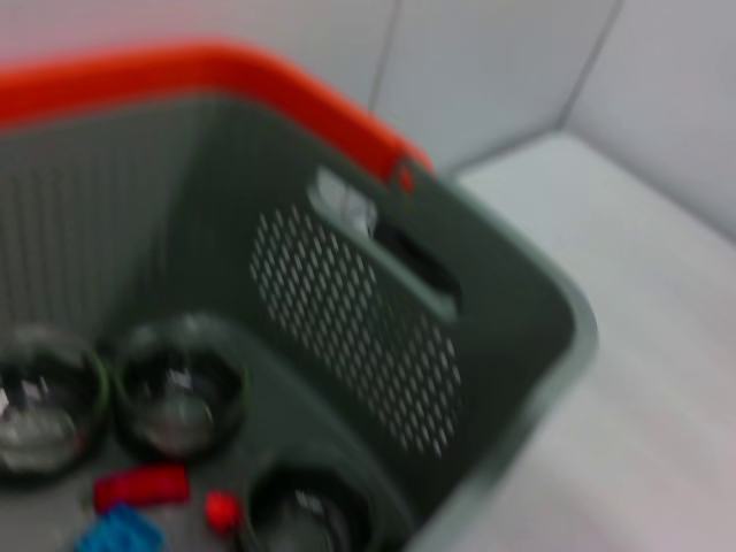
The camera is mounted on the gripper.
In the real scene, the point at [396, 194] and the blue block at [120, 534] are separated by two hundred twenty-four millimetres, point to point.
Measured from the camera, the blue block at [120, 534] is three hundred sixty-two millimetres away.
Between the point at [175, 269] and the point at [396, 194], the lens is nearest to the point at [396, 194].
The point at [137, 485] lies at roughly three hundred seventy-nine millimetres from the camera.
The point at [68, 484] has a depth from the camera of three hundred eighty-two millimetres.
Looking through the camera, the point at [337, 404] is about four hundred fifty-one millimetres away.
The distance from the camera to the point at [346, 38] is four hundred seventy millimetres.
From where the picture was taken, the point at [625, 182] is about seven hundred eighty millimetres away.
